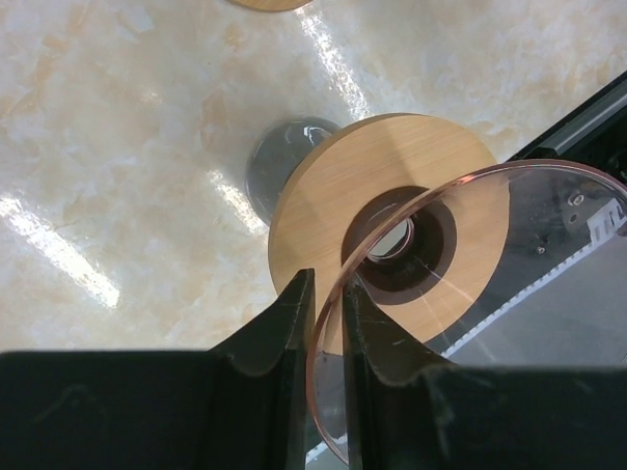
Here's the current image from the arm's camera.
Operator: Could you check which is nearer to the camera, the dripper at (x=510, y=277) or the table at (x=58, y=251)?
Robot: the dripper
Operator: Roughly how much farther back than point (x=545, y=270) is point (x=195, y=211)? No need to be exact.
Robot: approx. 124 millimeters
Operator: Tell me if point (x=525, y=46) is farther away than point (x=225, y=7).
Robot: yes
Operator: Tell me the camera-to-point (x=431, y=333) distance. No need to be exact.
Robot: approx. 188 millimeters
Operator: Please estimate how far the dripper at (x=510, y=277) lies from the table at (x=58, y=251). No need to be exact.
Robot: approx. 279 millimeters
